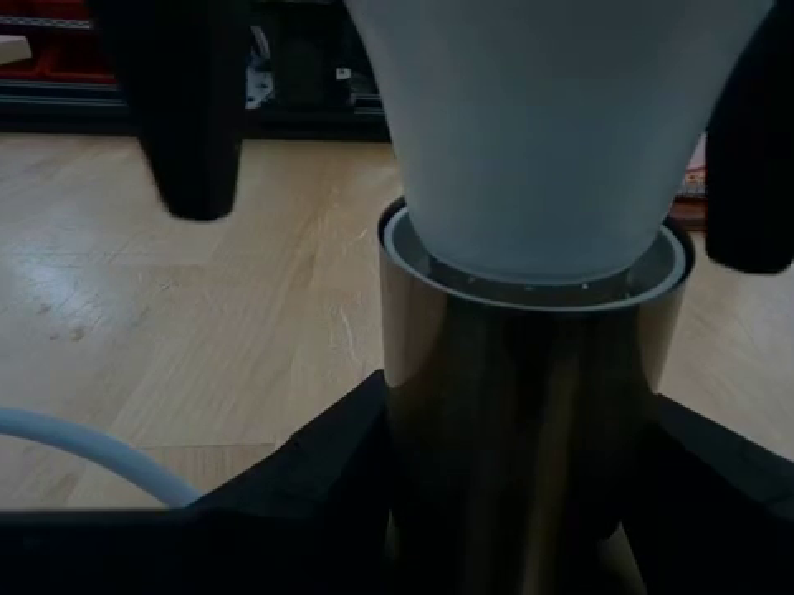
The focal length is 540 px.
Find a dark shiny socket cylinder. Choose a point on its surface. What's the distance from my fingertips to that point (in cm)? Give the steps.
Where the fingertips would meet: at (500, 396), depth ≈ 11.0 cm
Dark shiny socket cylinder: at (525, 364), depth ≈ 6.3 cm
Ahead = object depth - fingertip depth = 6.3 - 11.0 = -4.7 cm
Right of the fingertips ≈ -0.1 cm
Down from the fingertips ≈ -1.2 cm
Distance = √(ahead² + right² + down²) = √((-4.7)² + (-0.1)² + (-1.2)²) = 4.9 cm
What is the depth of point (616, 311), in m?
0.061
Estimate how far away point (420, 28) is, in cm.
4.9
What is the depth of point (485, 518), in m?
0.076
